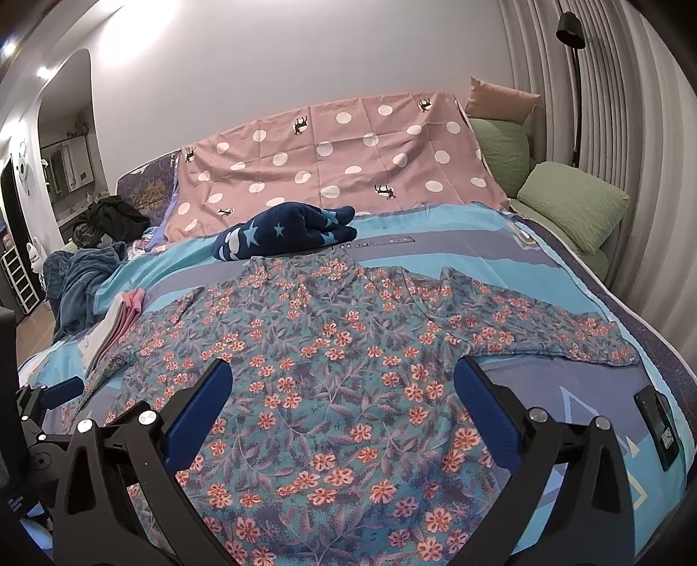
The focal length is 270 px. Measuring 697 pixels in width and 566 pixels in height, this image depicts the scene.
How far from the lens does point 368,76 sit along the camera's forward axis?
3.452 feet

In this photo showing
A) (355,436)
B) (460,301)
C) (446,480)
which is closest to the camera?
(446,480)

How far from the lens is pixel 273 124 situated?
1.09 meters

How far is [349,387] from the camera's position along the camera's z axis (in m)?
0.24

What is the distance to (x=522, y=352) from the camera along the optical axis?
0.25 meters

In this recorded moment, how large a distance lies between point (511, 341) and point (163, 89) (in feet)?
6.22

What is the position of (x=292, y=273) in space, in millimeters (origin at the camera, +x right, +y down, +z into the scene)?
(-88, -15, 440)

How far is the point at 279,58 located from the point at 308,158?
64.1cm

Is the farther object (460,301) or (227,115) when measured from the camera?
(227,115)

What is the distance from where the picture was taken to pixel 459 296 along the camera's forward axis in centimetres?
33.7

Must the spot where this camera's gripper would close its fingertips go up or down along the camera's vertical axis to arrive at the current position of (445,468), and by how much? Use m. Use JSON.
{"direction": "down", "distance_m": 0.101}

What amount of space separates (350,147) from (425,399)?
1096 millimetres

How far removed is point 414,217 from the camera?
805 millimetres

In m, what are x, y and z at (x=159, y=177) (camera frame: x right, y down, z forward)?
(-1.003, -0.565, 1.099)

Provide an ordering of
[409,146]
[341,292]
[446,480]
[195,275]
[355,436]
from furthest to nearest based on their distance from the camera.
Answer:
[409,146] > [195,275] > [341,292] > [355,436] > [446,480]

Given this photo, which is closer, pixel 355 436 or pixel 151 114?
pixel 355 436

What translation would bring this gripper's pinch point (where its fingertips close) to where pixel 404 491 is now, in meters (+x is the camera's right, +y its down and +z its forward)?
(0.038, 0.104, 0.007)

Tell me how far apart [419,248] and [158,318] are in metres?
0.49

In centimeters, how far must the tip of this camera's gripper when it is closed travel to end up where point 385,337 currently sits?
17.7

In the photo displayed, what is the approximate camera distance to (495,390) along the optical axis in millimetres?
79

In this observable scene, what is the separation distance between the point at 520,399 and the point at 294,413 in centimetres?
22.0

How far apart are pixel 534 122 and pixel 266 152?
4.691 ft

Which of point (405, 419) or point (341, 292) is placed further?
point (341, 292)

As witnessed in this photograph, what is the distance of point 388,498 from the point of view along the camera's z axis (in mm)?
134

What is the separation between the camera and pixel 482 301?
0.33 m

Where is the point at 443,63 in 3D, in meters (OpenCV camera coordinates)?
(0.523, -1.176, 1.002)

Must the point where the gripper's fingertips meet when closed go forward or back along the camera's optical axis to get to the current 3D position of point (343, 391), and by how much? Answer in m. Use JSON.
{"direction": "forward", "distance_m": 0.112}
